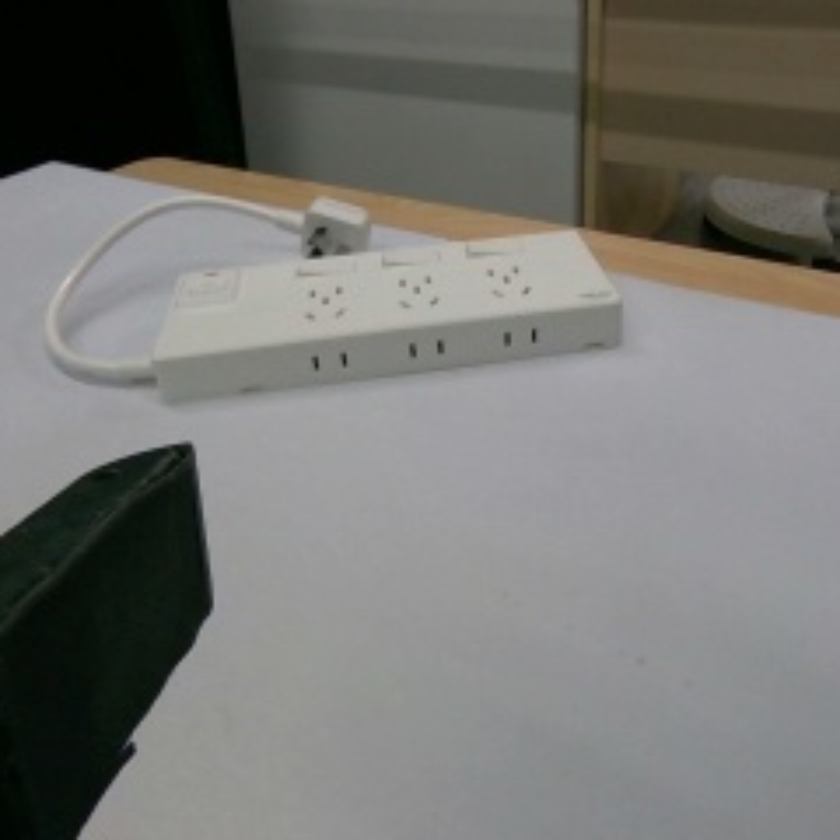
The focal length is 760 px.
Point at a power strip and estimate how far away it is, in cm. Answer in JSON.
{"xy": [453, 306], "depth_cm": 35.4}
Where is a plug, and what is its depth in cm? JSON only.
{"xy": [337, 222], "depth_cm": 42.1}
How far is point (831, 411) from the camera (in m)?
0.31
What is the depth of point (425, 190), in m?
1.74
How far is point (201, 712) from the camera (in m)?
0.21
